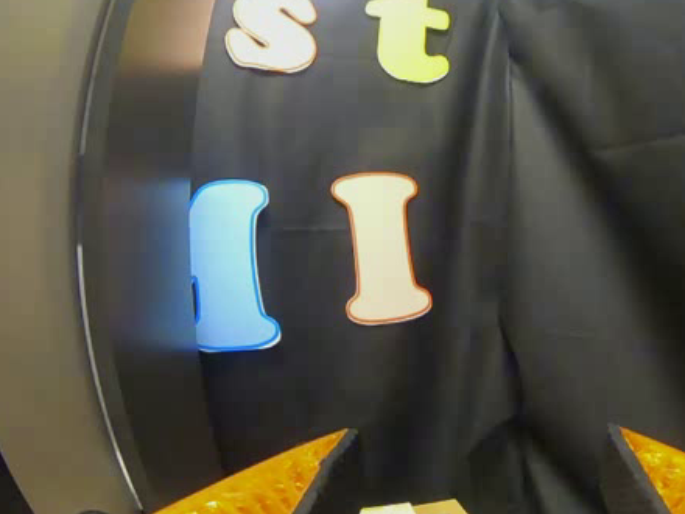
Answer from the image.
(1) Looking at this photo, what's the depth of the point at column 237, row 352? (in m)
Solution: 0.823
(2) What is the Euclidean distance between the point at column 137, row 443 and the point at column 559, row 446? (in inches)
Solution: 30.2
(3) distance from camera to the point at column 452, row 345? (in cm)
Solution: 98.0
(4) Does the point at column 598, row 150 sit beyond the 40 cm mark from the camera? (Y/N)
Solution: Y
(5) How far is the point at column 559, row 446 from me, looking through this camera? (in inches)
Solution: 31.6
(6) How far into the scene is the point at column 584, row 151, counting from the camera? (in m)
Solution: 0.766
